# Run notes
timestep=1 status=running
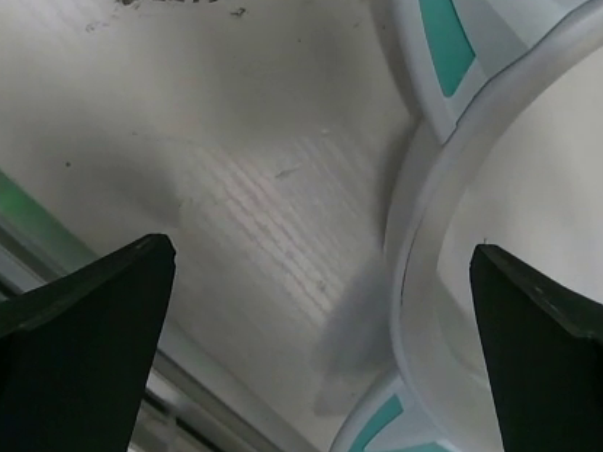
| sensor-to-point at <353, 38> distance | 132 mm |
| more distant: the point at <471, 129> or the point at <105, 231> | the point at <105, 231> |
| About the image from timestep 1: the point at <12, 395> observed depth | 85 mm |
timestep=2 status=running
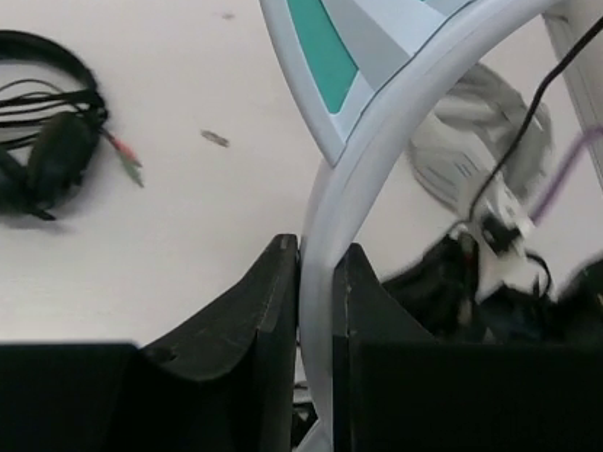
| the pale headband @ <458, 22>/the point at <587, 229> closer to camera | the pale headband @ <458, 22> |
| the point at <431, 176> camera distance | 657 mm |
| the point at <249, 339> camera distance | 84 mm |
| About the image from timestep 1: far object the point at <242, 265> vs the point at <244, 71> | the point at <242, 265> |
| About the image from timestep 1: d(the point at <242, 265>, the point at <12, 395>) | 88 mm |
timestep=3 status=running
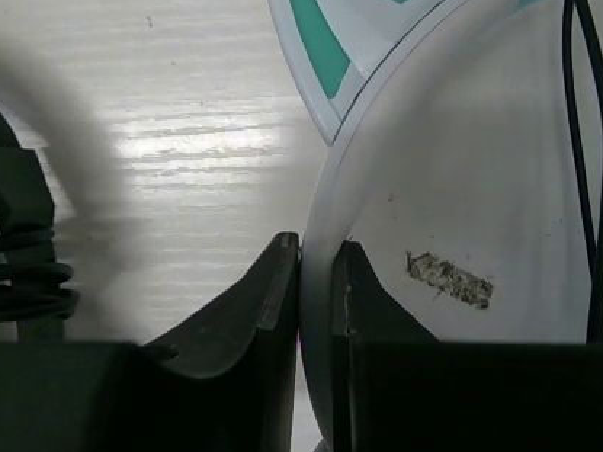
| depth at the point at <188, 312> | 193 mm |
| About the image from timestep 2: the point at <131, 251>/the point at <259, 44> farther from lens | the point at <259, 44> |
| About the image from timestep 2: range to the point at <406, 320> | 92 mm |
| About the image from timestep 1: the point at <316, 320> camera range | 183 mm |
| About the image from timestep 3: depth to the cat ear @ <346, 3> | 130 mm |
